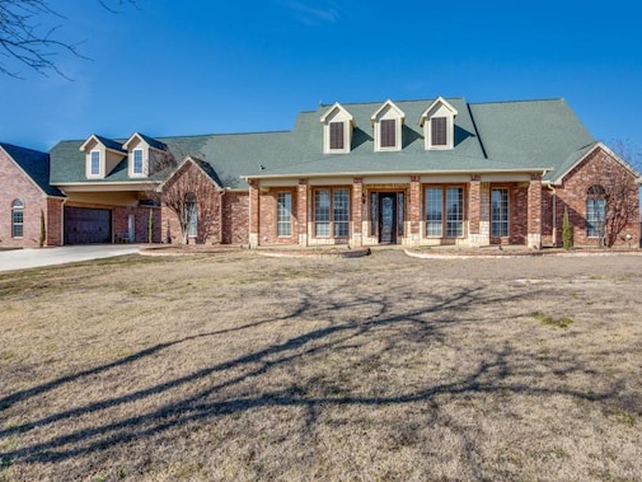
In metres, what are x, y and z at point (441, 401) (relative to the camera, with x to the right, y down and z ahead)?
(0.93, 1.23, 3.04)

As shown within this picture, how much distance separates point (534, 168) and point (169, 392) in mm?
16053

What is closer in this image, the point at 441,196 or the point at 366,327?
the point at 366,327

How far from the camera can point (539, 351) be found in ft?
13.3

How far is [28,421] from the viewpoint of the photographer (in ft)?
9.43

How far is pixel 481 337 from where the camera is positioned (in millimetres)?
4552

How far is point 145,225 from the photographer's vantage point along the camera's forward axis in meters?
26.1

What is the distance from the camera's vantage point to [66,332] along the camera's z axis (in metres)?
4.97

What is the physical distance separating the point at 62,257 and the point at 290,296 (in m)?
13.9

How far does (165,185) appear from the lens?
20.8 metres

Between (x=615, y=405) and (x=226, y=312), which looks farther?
(x=226, y=312)

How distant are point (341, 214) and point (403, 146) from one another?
4649 millimetres

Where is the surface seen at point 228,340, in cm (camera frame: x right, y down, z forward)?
(-107, 113, 457)

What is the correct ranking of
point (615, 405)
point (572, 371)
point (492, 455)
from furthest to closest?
point (572, 371) → point (615, 405) → point (492, 455)

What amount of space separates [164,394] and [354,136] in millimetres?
18562

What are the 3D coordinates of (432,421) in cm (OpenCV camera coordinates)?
(78, 125, 276)

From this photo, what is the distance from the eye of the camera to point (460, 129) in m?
19.5

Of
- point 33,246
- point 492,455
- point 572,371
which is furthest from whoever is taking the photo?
point 33,246

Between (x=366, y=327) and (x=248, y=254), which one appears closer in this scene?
(x=366, y=327)

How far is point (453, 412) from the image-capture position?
2878 mm

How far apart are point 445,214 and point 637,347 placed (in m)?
14.2

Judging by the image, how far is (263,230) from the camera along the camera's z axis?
65.4 feet

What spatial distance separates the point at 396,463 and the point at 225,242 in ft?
64.2
